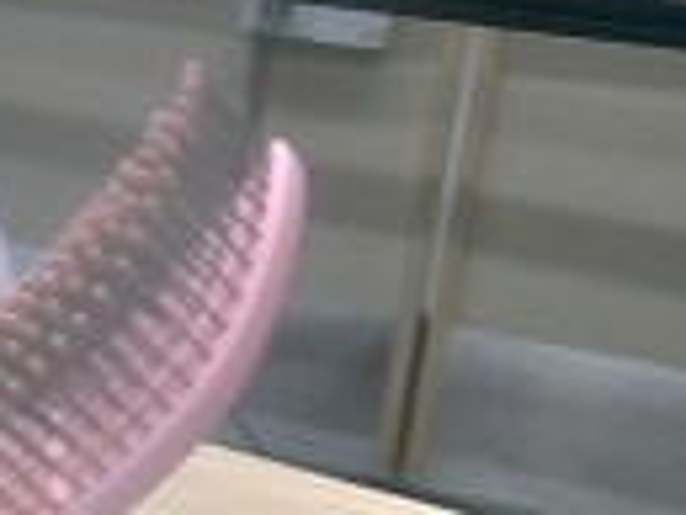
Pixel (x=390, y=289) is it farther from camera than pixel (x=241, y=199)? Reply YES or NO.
YES
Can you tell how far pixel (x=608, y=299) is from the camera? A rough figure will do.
The depth is 5ft.
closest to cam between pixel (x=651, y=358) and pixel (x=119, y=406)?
Pixel (x=119, y=406) is nearer the lens.
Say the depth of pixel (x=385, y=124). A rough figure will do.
About 5ft.
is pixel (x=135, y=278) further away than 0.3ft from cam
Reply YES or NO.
YES
